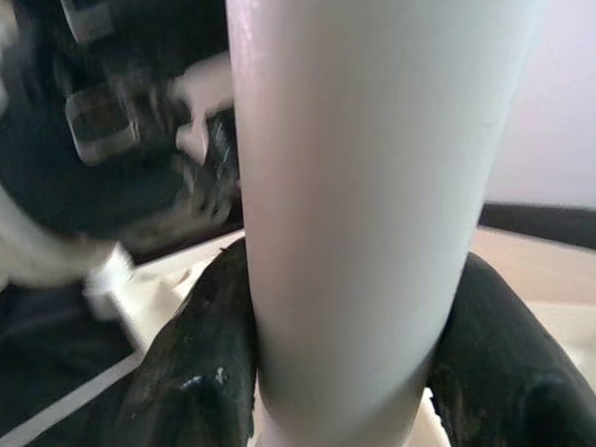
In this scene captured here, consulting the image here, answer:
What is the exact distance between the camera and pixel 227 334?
0.062 meters

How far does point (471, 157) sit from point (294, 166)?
24mm

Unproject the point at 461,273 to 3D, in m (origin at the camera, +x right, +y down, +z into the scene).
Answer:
(0.026, 0.008, 0.065)

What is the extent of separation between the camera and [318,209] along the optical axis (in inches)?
2.14

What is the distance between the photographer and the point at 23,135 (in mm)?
94

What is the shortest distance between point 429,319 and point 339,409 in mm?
22

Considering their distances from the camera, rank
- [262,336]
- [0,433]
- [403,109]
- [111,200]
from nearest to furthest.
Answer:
[403,109]
[262,336]
[111,200]
[0,433]

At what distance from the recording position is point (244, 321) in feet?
0.219

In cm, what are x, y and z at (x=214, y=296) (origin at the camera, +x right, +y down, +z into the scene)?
(-1.4, 1.2, 6.7)

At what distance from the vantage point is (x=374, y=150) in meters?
0.051

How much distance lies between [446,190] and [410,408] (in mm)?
43

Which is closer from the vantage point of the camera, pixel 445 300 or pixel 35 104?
pixel 445 300

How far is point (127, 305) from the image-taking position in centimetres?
45.5

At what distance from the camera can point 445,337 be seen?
0.220 ft

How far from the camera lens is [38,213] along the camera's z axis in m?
0.101

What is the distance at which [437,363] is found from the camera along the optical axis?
0.069 metres

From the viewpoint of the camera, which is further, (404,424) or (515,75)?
(404,424)

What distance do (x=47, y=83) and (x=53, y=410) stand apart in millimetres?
372

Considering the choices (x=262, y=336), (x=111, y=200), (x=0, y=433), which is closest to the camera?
(x=262, y=336)

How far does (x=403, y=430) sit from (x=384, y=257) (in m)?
0.042

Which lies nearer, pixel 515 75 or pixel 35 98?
pixel 515 75

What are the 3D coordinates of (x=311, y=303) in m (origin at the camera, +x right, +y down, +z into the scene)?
(0.002, 0.012, 0.060)
